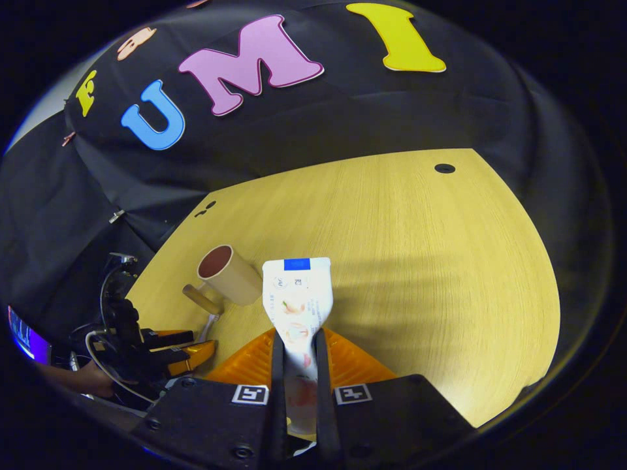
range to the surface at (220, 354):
26 centimeters.
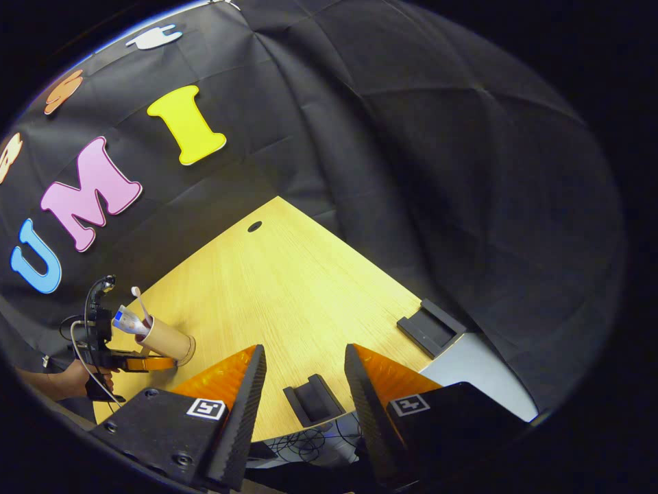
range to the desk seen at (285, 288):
40 centimeters.
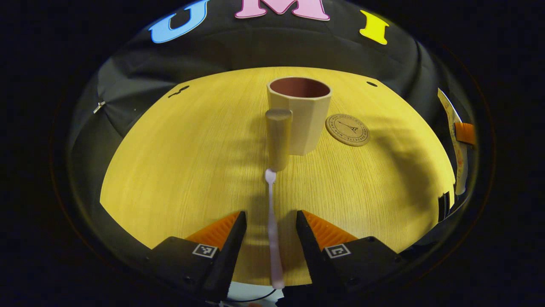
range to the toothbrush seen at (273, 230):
14 centimeters.
